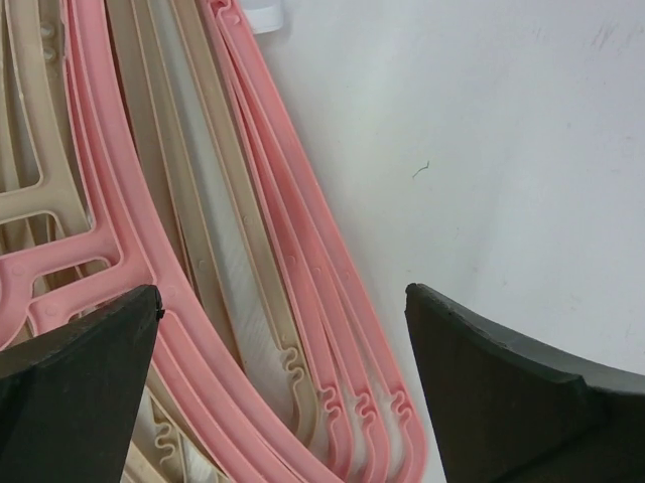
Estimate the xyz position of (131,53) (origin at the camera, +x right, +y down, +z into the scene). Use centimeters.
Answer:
(-11.9, -11.7, 26.1)

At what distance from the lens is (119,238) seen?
0.23m

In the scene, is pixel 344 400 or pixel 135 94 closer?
pixel 135 94

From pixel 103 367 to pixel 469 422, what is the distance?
0.09m

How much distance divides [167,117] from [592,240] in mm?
323

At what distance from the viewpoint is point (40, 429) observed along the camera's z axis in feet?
0.24

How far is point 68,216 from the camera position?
23.0cm

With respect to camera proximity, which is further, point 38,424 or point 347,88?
point 347,88

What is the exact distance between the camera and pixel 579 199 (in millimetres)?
345

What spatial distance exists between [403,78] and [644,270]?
0.801ft

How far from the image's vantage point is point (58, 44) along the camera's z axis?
0.757ft

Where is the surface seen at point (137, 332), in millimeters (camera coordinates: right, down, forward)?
(-55, 27, 125)

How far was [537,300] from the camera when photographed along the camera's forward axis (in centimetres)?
33.9

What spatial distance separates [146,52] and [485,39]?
235mm

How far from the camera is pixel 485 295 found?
32.8 cm

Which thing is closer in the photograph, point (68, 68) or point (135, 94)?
point (68, 68)

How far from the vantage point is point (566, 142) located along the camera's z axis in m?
0.34
